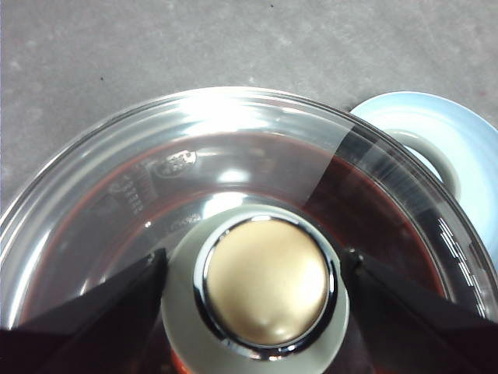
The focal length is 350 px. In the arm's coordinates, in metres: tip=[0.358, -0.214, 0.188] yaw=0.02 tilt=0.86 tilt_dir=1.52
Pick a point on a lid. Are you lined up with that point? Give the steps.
Lid: pixel (185, 157)
Where the gripper would land, going straight down: (254, 258)
Offset right in the picture: about -0.036 m
Offset up in the picture: about 0.076 m
Picture right, in the arm's axes = (cos(yaw), sin(yaw)) = (cos(0.02), sin(0.02)) = (1.000, 0.020)
Picture up, in the arm's axes = (-sin(yaw), cos(yaw)) = (-0.020, 1.000)
Move = offset right * picture right + offset up * picture up = -0.036 * (1.000, 0.020) + 0.076 * (-0.020, 1.000) = (-0.038, 0.075) m
Goal = tip + move = (0.358, -0.214) + (-0.038, 0.075) = (0.320, -0.139) m
Distance to move = sqrt((-0.038)^2 + 0.075^2) = 0.084 m
Lined up (within 0.02 m)? 0.084 >= 0.02, so no
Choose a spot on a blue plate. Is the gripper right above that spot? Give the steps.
Blue plate: pixel (454, 140)
Where the gripper would land, going straight down: (254, 258)
Offset right in the picture: about 0.230 m
Offset up in the picture: about 0.187 m
Picture right, in the arm's axes = (cos(yaw), sin(yaw)) = (cos(0.02), sin(0.02)) = (1.000, 0.020)
Picture up, in the arm's axes = (-sin(yaw), cos(yaw)) = (-0.020, 1.000)
Move = offset right * picture right + offset up * picture up = 0.230 * (1.000, 0.020) + 0.187 * (-0.020, 1.000) = (0.226, 0.192) m
Goal = tip + move = (0.358, -0.214) + (0.226, 0.192) = (0.584, -0.022) m
Distance to move = sqrt(0.226^2 + 0.192^2) = 0.297 m
Lined up (within 0.02 m)? 0.297 >= 0.02, so no
